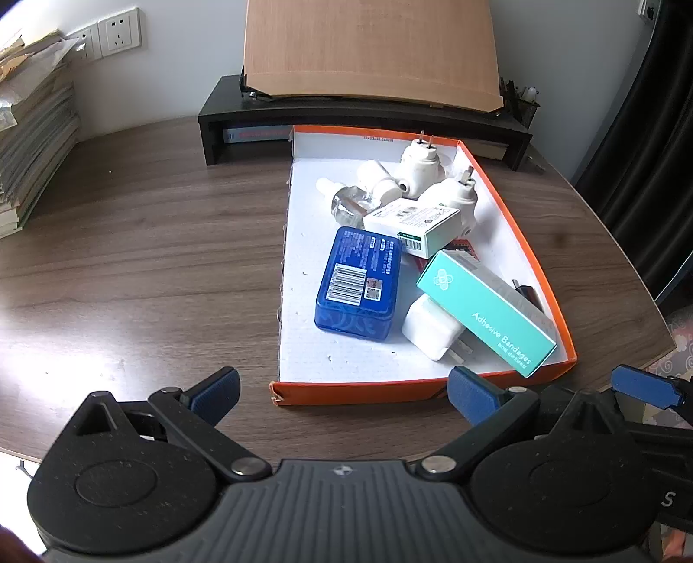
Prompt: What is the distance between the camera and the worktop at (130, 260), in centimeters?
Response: 28.2

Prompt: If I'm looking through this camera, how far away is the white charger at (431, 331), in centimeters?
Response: 22.9

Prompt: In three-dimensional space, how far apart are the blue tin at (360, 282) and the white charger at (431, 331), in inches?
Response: 2.6

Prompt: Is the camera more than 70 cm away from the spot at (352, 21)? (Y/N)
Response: N.

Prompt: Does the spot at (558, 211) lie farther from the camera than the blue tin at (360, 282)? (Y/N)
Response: Y.

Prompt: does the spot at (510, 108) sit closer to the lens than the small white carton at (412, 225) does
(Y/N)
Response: N.

